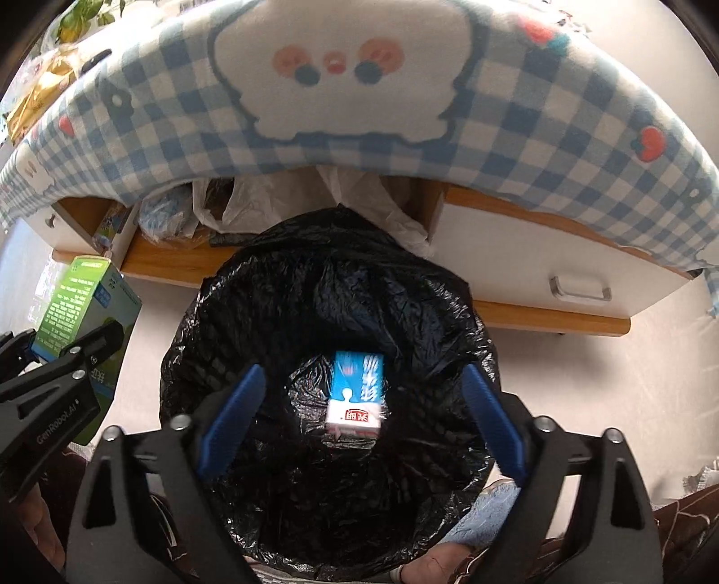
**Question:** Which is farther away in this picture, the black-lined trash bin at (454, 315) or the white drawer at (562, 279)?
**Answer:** The farther one is the white drawer.

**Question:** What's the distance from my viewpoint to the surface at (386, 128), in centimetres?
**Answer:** About 10.6 centimetres from the camera.

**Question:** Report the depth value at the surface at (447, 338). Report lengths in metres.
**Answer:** Roughly 0.231 metres from the viewpoint.

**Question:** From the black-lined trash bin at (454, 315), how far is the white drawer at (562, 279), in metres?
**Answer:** Roughly 0.150 metres.

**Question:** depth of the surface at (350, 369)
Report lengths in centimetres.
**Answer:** Estimated at 37.4 centimetres.

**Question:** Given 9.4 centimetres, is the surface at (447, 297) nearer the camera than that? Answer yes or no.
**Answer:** No.

